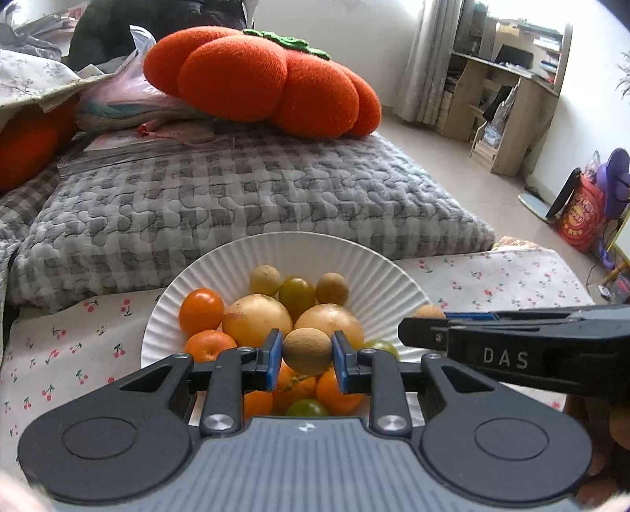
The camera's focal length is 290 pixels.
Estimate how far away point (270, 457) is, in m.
0.050
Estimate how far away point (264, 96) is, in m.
0.279
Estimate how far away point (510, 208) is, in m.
1.231
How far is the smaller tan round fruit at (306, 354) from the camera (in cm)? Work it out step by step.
Actual span ≈ 2.5 cm
Edges: (306, 327), (306, 375)
Apparent span = 375 − 327 = 48 px
Depth = focal length × actual span / apparent span = 290 × 2.5 / 48 = 15.1 cm
